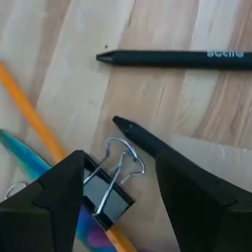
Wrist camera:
Question: how far do I still have to push forward to be even with the black binder clip at (107, 197)
Give it in centimetres.
Answer: 0.6 cm

Question: Figure out whether the orange pencil at (27, 116) lies left or right of the hand.
A) left B) right
Answer: A

Question: Q: in the gripper frame, how should the end effector translate to align with the black binder clip at (107, 197)?
A) left by 0.8 cm and down by 2.4 cm B) left by 0.8 cm and up by 2.4 cm
Answer: A

